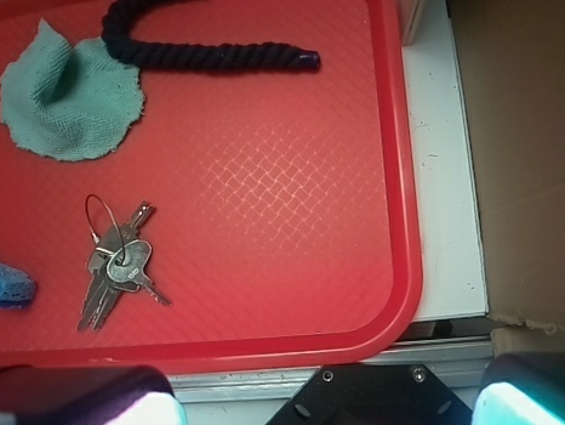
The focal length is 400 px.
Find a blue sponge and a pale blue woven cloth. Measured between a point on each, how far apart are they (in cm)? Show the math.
Blue sponge: at (0, 284), depth ≈ 25.7 cm
Pale blue woven cloth: at (70, 101), depth ≈ 27.5 cm
Offset in the image plane ≈ 13.5 cm
Depth offset = 27.5 − 25.7 = 1.8 cm
Straight-line distance = √(offset in the image plane² + depth offset²) = √(13.5² + 1.8²) = 13.6 cm
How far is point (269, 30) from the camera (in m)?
0.293
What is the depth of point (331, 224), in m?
0.282
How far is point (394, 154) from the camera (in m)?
0.276
